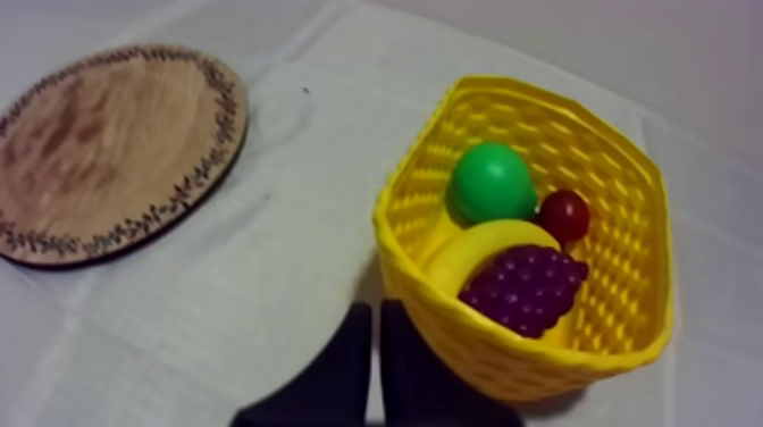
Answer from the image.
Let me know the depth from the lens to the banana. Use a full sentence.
From the lens, the banana is about 31.5 centimeters away.
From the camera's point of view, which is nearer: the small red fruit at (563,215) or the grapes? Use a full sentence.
Of the small red fruit at (563,215) and the grapes, the one in front from the camera's view is the grapes.
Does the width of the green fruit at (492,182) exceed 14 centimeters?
No
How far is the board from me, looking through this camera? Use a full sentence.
The board sits 34.8 centimeters from the camera.
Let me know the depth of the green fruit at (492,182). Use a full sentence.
The estimated depth of the green fruit at (492,182) from the camera is 33.0 centimeters.
